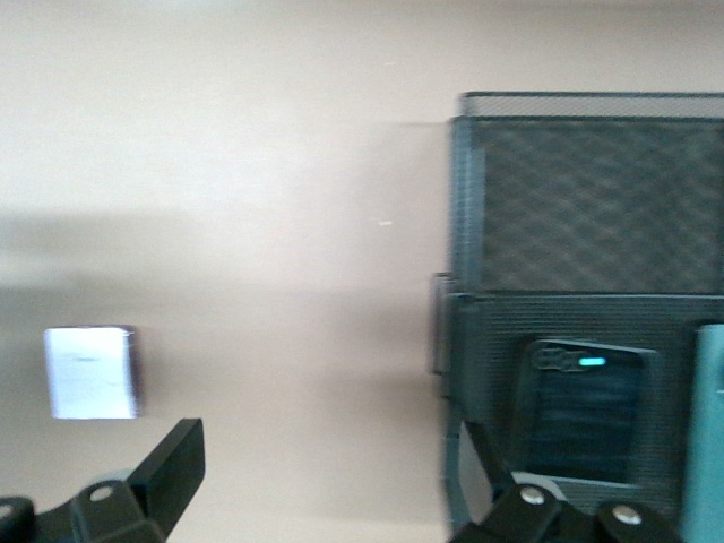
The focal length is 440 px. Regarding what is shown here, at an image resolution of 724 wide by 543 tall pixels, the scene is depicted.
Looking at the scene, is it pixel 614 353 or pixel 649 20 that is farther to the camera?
pixel 649 20

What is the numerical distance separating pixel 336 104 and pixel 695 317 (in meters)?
0.307

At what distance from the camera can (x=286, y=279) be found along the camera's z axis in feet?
1.300

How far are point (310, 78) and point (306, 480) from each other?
366 mm

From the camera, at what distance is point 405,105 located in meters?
0.380

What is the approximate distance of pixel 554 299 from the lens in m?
0.247

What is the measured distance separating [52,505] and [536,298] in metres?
0.488

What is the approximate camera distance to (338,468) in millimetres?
407

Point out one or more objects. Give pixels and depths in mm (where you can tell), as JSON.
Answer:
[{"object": "mesh basket", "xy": [588, 204]}, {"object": "pale-lilac phone", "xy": [92, 371], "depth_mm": 396}]

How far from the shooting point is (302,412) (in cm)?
40.5

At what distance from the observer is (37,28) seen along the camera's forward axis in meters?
0.388

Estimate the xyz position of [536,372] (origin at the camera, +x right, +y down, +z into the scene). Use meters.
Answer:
(0.099, 0.058, 0.252)

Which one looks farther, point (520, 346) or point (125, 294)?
point (125, 294)

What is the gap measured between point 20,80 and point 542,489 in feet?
1.669

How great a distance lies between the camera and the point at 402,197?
1.265ft

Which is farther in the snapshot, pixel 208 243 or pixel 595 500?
pixel 208 243

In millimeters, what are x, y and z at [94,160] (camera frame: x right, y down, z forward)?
(-246, -103, 395)

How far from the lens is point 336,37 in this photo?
0.378 m
